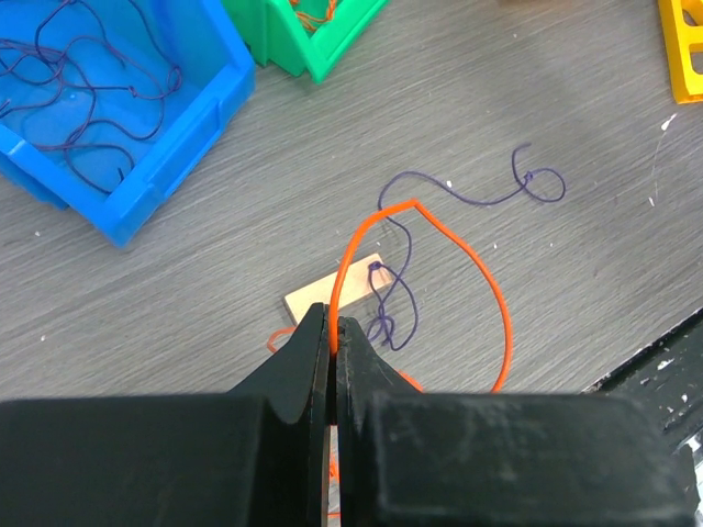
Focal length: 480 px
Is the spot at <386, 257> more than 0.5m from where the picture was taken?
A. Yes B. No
B. No
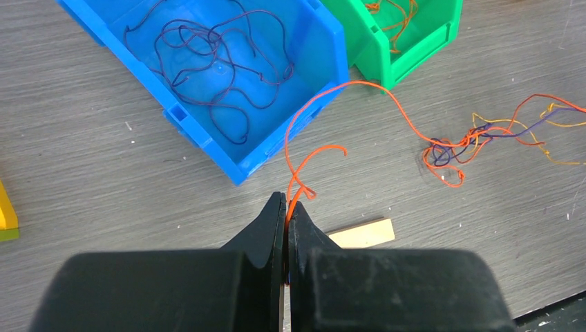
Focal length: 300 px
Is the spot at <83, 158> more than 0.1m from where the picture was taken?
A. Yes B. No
A. Yes
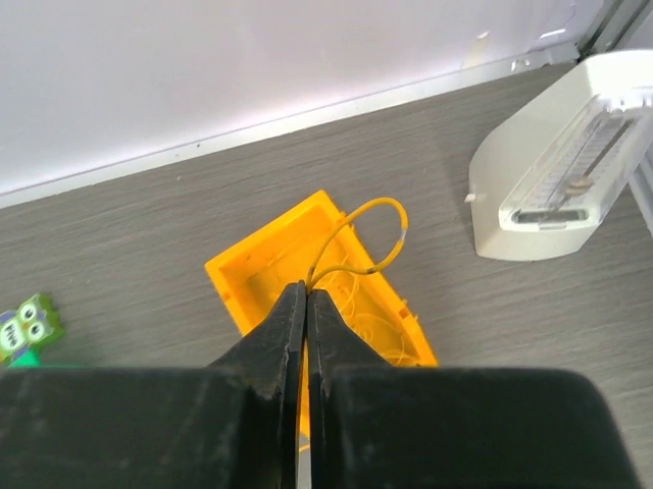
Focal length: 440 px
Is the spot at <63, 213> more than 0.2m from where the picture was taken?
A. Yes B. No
A. Yes
